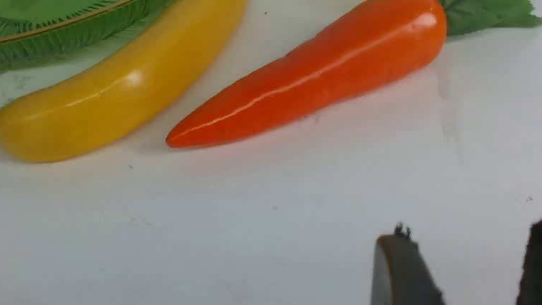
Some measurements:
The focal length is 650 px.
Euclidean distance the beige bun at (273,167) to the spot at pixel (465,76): not in frame
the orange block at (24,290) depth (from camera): orange block not visible
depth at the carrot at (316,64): 30.4 centimeters
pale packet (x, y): can't see any pale packet
